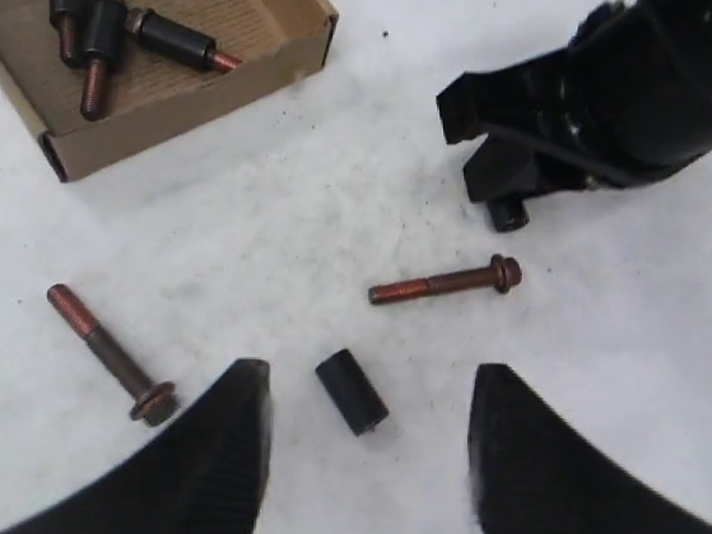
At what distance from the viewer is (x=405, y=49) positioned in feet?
1.204

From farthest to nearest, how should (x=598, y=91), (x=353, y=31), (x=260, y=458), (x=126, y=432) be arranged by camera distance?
1. (x=353, y=31)
2. (x=126, y=432)
3. (x=598, y=91)
4. (x=260, y=458)

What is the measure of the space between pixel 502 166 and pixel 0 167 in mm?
233

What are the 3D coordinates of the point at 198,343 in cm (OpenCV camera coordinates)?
(-7.0, 3.4, 28.1)

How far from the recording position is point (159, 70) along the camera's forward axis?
32.9cm

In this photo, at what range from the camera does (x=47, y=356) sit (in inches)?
10.58

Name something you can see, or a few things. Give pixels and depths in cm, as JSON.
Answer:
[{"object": "loose sleeve", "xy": [353, 394], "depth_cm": 26.8}, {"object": "box", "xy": [186, 101], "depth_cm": 29.5}]

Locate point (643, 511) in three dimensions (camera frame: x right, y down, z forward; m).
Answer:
(0.032, 0.027, 0.071)

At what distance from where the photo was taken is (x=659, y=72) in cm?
21.2

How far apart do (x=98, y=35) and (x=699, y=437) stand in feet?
1.148

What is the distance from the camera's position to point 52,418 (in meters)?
0.260

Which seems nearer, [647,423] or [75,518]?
[75,518]

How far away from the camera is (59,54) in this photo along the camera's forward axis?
32.2 centimetres

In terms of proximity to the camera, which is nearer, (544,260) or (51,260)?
(51,260)

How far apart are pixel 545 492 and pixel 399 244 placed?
241 mm

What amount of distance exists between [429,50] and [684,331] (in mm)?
209

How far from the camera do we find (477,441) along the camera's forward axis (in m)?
0.113

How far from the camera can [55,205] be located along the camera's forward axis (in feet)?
0.964
